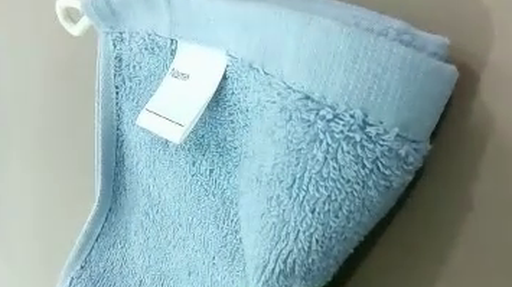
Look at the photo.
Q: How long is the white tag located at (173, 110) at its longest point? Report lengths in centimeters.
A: 3.5 cm.
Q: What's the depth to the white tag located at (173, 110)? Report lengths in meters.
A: 0.178 m.
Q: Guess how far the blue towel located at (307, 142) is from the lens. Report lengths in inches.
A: 5.3 in.
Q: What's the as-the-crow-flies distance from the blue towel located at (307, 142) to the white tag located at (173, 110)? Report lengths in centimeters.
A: 6.3 cm.
